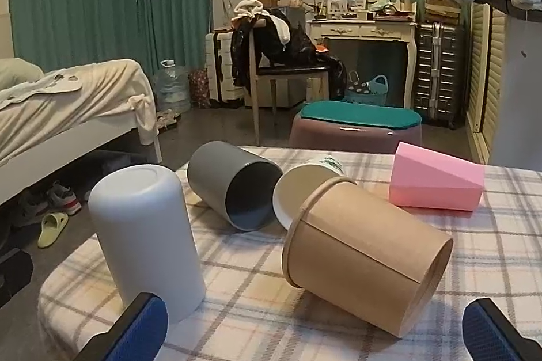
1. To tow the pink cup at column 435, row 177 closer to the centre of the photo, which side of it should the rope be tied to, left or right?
left
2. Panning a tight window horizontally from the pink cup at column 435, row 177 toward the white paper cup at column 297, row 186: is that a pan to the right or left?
left
